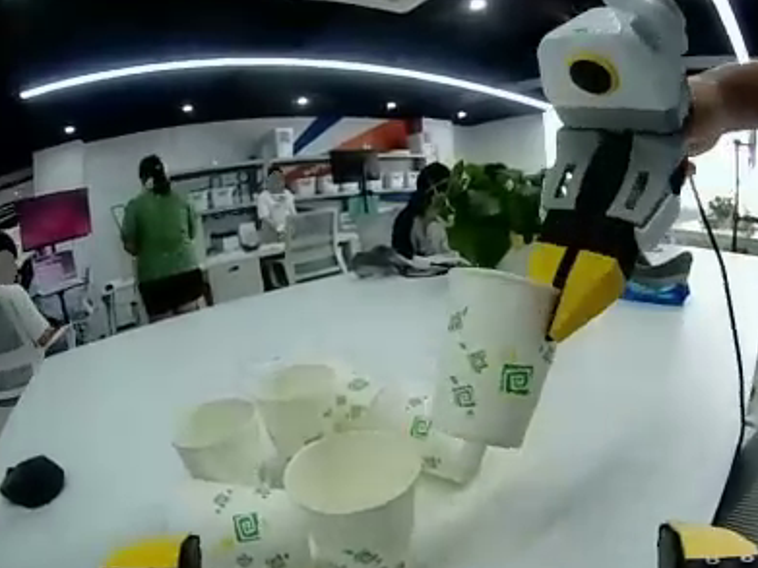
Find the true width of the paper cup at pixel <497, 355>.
5.6 cm.
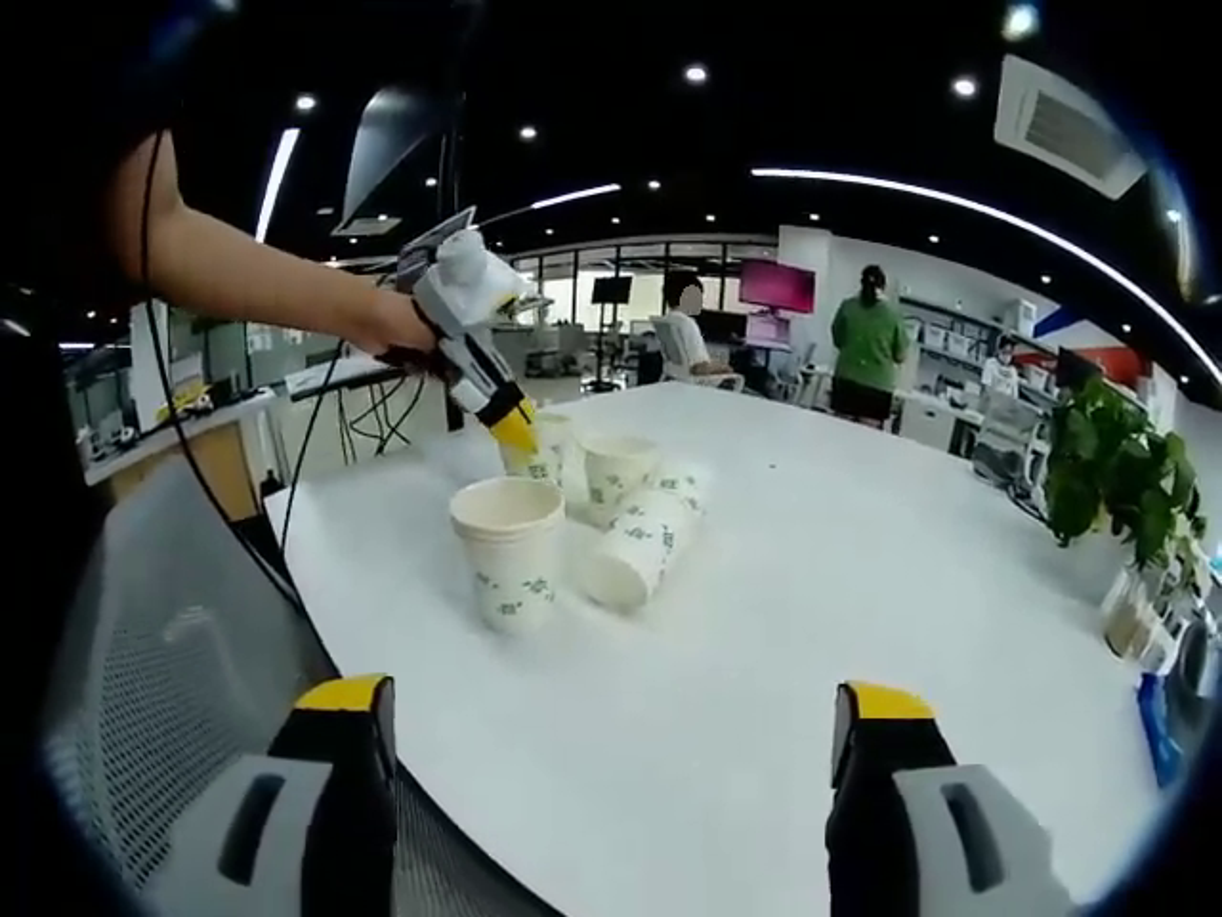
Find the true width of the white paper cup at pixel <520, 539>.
6.1 cm.
